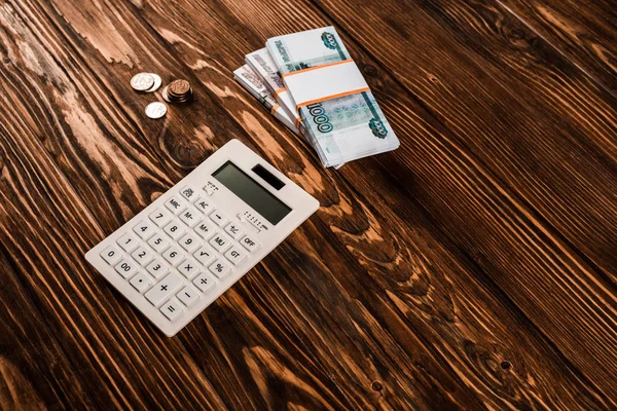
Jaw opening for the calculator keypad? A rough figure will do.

8cm

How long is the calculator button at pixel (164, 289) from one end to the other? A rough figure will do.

3cm

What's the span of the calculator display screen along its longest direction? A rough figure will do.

7cm

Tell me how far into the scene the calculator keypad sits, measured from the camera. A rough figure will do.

76cm

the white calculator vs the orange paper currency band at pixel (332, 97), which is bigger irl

The white calculator

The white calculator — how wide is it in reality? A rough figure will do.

10cm

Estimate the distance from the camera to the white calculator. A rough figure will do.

77cm

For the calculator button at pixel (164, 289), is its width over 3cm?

No

